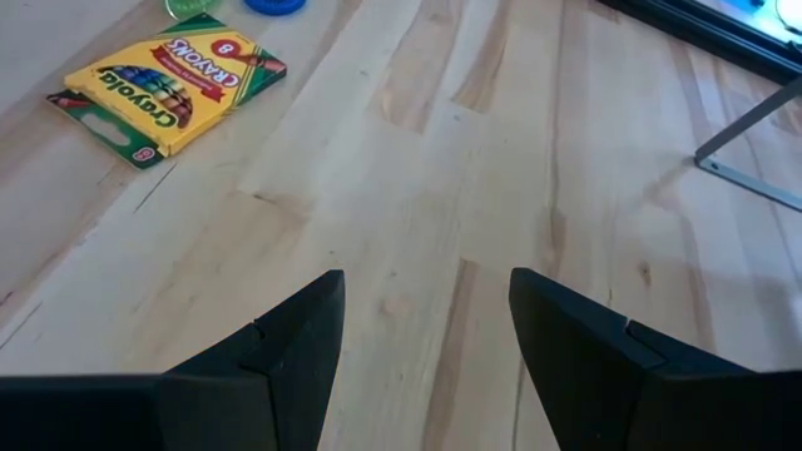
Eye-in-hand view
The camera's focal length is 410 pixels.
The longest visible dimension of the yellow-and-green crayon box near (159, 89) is 109 millimetres.
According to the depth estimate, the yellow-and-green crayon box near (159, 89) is 227 millimetres from the camera.
